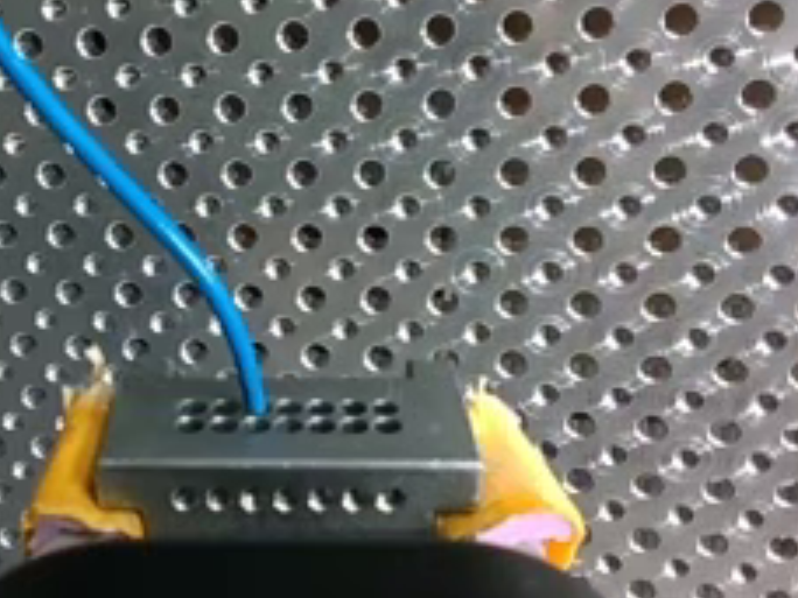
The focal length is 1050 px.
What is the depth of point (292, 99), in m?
0.302
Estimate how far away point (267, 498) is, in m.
0.112
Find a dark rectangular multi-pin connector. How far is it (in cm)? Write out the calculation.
Position in the image: (355, 463)
Endpoints: (99, 458), (473, 449)
Size in pixels = √((473 - 99)² + (458 - 449)²) = 374 px
True size ≈ 4.0 cm
Depth = focal length · true size / size in pixels = 1050 · 4.0 / 374 = 11.2 cm
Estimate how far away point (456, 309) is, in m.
0.314
